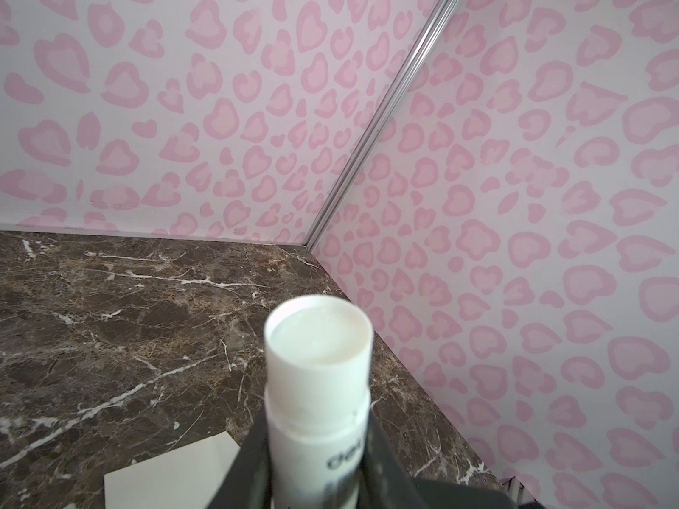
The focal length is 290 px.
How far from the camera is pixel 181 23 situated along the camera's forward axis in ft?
1.338

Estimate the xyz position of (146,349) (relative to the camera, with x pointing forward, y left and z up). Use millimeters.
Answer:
(367, 264, -121)

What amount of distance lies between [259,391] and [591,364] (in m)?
0.600

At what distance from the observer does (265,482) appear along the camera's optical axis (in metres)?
0.068

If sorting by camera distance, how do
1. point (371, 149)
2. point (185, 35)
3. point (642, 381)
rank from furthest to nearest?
point (371, 149) > point (642, 381) > point (185, 35)

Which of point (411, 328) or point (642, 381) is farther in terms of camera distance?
point (411, 328)

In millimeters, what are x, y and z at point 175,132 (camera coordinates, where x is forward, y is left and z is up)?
(484, 295, 203)

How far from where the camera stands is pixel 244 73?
20.00 inches

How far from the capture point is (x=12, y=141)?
1.151 feet

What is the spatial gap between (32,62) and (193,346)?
405mm

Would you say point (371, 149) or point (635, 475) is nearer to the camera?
point (635, 475)

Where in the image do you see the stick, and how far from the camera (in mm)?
[318,374], 54 mm

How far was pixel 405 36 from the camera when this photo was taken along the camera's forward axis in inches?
27.90

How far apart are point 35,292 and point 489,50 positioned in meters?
0.933

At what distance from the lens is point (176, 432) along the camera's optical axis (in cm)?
31.6

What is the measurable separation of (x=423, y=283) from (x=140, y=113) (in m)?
0.679

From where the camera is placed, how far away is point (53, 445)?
0.248 meters

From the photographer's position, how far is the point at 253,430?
77 mm
